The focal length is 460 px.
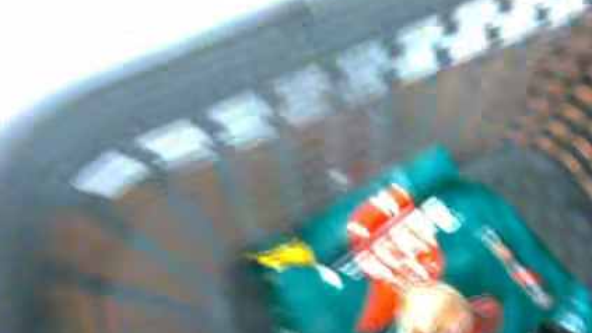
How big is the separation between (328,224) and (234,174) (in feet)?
0.348

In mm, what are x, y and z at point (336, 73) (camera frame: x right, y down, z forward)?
(22, -49, 244)

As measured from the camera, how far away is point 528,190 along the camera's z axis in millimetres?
416

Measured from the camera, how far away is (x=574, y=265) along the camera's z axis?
39.2cm

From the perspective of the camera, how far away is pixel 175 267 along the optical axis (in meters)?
0.317

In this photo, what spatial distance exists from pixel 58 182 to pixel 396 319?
0.236 metres

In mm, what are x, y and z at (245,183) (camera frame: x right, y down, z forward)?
(-33, 12, 297)

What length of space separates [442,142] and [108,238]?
0.869 ft

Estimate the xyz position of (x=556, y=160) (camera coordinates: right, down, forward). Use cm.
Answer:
(24.3, -0.6, 41.8)

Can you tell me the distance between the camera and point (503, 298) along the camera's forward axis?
0.318m

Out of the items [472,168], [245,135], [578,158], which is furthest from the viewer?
[472,168]

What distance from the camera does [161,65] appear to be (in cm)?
19.9

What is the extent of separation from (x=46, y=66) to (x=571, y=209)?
44.7 cm

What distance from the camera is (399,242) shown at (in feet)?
1.120

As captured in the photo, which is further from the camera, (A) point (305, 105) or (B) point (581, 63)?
(B) point (581, 63)

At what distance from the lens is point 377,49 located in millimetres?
242

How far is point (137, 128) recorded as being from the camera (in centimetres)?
21.3

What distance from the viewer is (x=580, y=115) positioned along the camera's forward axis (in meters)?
0.372

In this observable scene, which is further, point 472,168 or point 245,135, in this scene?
point 472,168

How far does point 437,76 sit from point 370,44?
0.074 metres

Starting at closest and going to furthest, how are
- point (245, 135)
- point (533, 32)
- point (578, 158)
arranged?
point (245, 135) → point (533, 32) → point (578, 158)

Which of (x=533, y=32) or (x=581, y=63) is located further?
(x=581, y=63)
